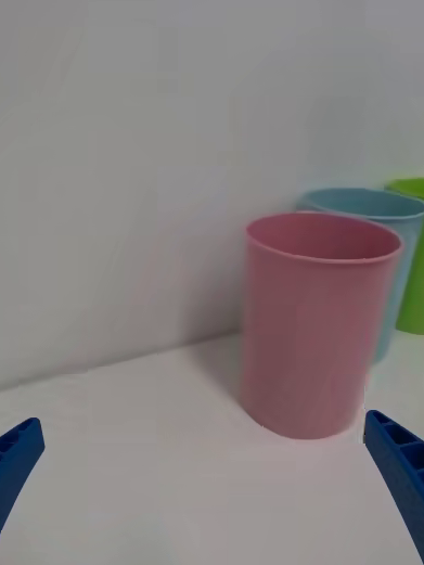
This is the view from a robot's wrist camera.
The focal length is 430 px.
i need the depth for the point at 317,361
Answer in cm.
approx. 43.3 cm

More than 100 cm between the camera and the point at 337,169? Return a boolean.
false

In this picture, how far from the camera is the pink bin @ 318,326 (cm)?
approx. 41.5 cm

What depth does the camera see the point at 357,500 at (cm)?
approx. 40.0 cm

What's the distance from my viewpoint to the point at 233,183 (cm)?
approx. 59.3 cm

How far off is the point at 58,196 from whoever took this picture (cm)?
approx. 49.8 cm

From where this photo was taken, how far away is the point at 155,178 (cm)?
approx. 54.2 cm

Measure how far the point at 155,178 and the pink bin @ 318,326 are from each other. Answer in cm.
approx. 27.7 cm

